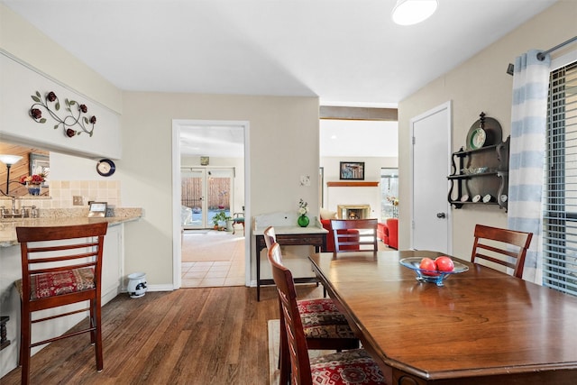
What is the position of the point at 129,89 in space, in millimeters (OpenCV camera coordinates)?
(-1988, -1284, 3232)

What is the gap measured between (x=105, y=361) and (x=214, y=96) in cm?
292

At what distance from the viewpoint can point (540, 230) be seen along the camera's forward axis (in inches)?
70.2

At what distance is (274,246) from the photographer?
3.59ft

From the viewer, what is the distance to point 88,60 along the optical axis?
254 centimetres

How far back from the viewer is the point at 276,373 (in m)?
1.76

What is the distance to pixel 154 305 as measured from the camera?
286 cm

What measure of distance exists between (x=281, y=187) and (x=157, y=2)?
7.33 ft

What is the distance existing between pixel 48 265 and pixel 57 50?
1842 mm

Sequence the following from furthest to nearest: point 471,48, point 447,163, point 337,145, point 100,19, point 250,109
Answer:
point 337,145, point 250,109, point 447,163, point 471,48, point 100,19

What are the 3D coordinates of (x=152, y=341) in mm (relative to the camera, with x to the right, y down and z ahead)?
(-1137, 1247, 2168)

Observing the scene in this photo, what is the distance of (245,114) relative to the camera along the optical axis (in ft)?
11.2

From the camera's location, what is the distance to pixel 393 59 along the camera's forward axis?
2.53 metres

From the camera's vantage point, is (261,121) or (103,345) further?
(261,121)

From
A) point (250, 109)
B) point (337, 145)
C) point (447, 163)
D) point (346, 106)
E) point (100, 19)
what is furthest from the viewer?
point (337, 145)

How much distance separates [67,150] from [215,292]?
222cm

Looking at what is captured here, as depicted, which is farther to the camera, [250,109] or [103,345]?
[250,109]

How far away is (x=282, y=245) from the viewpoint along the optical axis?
312 centimetres

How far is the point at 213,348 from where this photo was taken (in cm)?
206

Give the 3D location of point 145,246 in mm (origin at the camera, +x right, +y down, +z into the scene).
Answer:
(-1810, 685, 3277)

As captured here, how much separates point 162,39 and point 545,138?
3.05m

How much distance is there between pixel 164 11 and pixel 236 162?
21.9 ft

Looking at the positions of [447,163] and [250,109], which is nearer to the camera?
[447,163]
